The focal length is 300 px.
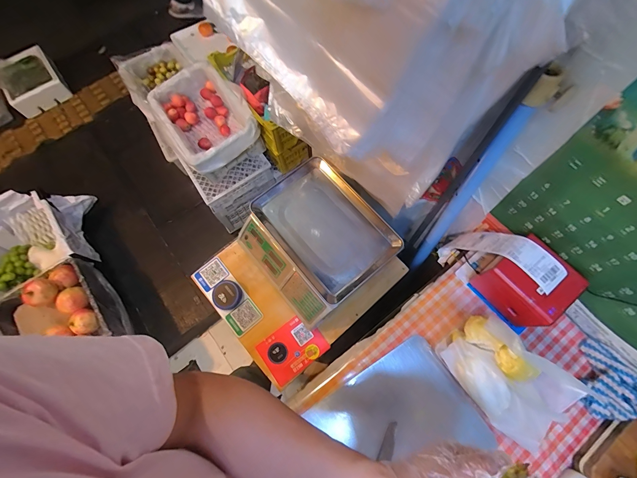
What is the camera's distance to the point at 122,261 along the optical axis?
1617mm

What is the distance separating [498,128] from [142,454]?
57.9cm

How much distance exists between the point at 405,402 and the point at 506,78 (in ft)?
1.813

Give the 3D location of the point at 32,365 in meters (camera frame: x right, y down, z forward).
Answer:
(-0.195, 0.086, 0.204)

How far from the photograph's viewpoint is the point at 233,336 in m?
1.515

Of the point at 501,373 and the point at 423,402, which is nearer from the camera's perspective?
the point at 501,373

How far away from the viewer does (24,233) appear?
4.850 ft

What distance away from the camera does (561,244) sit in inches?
20.94

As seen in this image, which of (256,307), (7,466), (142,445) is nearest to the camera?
(7,466)

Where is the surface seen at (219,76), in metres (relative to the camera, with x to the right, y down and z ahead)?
(-0.368, -0.607, 1.116)

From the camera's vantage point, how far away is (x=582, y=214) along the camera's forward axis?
1.541 feet

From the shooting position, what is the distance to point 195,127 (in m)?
1.167

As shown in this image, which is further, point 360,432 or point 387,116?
point 360,432

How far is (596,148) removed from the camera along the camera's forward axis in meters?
0.407

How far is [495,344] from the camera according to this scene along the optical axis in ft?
1.744

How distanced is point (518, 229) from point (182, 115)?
3.832 ft

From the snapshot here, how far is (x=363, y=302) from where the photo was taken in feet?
2.640

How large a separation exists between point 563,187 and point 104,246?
6.044 feet

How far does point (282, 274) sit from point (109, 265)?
1303mm

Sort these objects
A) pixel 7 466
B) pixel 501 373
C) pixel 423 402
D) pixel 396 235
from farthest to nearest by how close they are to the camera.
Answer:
pixel 396 235, pixel 423 402, pixel 501 373, pixel 7 466

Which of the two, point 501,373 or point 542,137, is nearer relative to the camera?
point 542,137

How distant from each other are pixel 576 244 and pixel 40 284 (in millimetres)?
1604

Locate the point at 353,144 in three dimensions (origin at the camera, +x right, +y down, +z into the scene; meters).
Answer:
(0.041, -0.112, 0.355)
